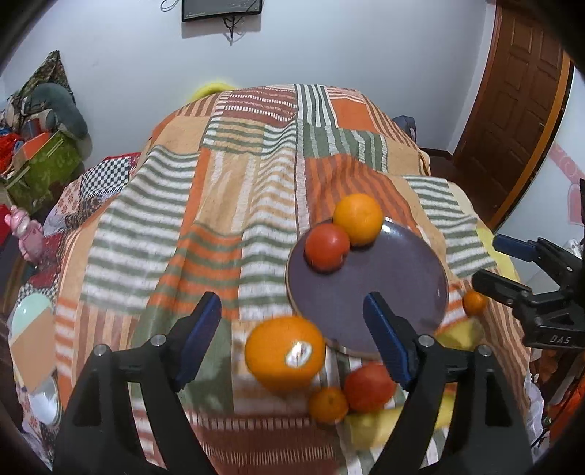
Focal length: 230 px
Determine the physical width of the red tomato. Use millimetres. 46 mm.
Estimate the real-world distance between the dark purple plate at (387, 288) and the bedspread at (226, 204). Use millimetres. 239 mm.
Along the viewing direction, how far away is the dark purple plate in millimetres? 238 mm.
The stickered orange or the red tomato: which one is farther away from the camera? The red tomato.
